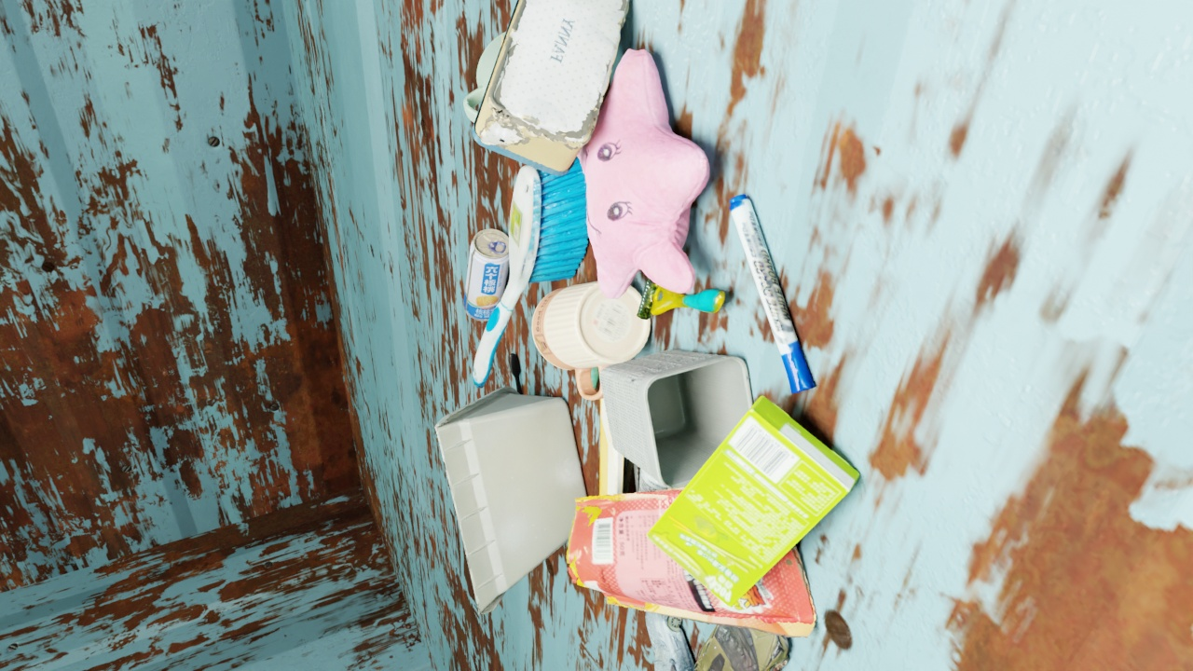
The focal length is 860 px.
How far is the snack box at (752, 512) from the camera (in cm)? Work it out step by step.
Edges: (813, 435), (695, 578)
Real size ≈ 13.5 cm
Size in the image = √((813 − 695)² + (578 − 435)²) = 185 px
Distance from the camera = focal length × real size ÷ size in the image = 860 × 13.5 ÷ 185 = 62.8 cm
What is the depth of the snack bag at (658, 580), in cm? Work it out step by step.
Edges: (567, 547), (810, 593)
Real size ≈ 20.7 cm
Size in the image = √((810 − 567)² + (593 − 547)²) = 247 px
Distance from the camera = focal length × real size ÷ size in the image = 860 × 20.7 ÷ 247 = 72.1 cm
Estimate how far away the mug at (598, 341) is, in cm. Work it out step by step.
Edges: (554, 365), (633, 287)
Real size ≈ 10.7 cm
Size in the image = √((633 − 554)² + (365 − 287)²) = 111 px
Distance from the camera = focal length × real size ÷ size in the image = 860 × 10.7 ÷ 111 = 82.9 cm
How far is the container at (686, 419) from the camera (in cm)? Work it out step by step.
Edges: (602, 402), (752, 402)
Real size ≈ 12.4 cm
Size in the image = 752 − 602 = 150 px
Distance from the camera = focal length × real size ÷ size in the image = 860 × 12.4 ÷ 150 = 71.1 cm
